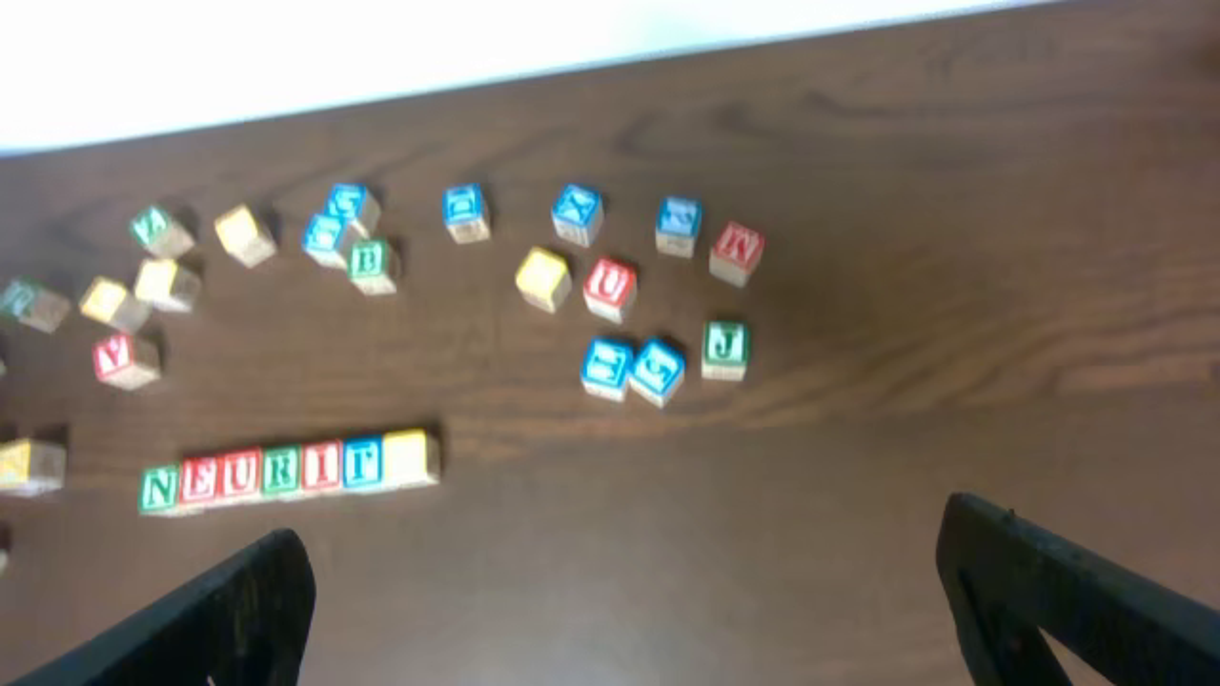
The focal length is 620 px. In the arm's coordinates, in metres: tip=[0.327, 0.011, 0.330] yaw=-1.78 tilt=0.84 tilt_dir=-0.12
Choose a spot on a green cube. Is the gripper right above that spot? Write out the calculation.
Green cube: pixel (727, 334)
Spot straight below the gripper: (656, 598)
Offset right in the image ≈ 0.054 m
Offset up in the image ≈ 0.171 m
Image right, in the arm's axes = (cos(yaw), sin(yaw)) = (cos(-1.78), sin(-1.78)) = (-0.208, -0.978)
Image up, in the arm's axes = (-sin(yaw), cos(yaw)) = (0.978, -0.208)
Move = offset right * image right + offset up * image up = 0.054 * (-0.208, -0.978) + 0.171 * (0.978, -0.208) = (0.156, -0.088) m
Target = tip + move = (0.327, 0.011) + (0.156, -0.088) = (0.483, -0.077) m
Distance to move = sqrt(0.156^2 + (-0.088)^2) = 0.179 m
Lined up (within 0.02 m)? 0.179 >= 0.02, so no
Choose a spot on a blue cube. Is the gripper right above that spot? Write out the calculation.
Blue cube: pixel (578, 212)
Spot straight below the gripper: (656, 598)
Offset right in the image ≈ -0.053 m
Offset up in the image ≈ 0.275 m
Image right, in the arm's axes = (cos(yaw), sin(yaw)) = (cos(-1.78), sin(-1.78)) = (-0.208, -0.978)
Image up, in the arm's axes = (-sin(yaw), cos(yaw)) = (0.978, -0.208)
Move = offset right * image right + offset up * image up = -0.053 * (-0.208, -0.978) + 0.275 * (0.978, -0.208) = (0.280, -0.005) m
Target = tip + move = (0.327, 0.011) + (0.280, -0.005) = (0.607, 0.006) m
Distance to move = sqrt(0.280^2 + (-0.005)^2) = 0.280 m
Lined up (within 0.02 m)? 0.280 >= 0.02, so no
